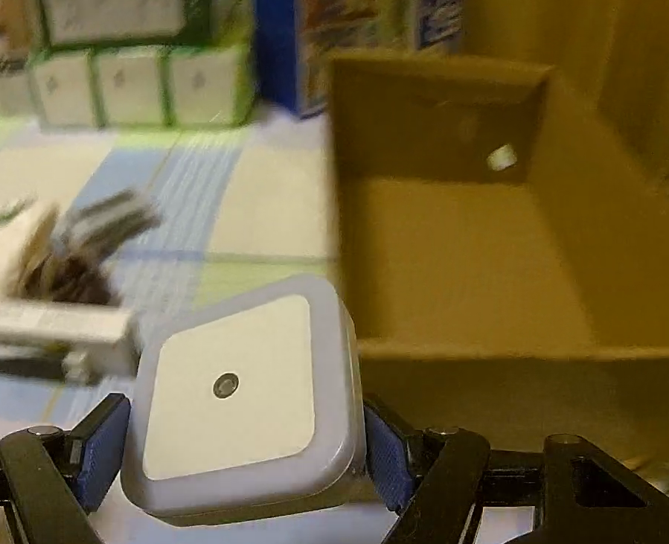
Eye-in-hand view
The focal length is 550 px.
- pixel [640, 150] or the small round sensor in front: small round sensor
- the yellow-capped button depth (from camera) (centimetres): Not in the image.
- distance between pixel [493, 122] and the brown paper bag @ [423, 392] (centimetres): Not in frame.
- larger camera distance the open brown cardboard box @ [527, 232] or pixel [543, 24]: pixel [543, 24]
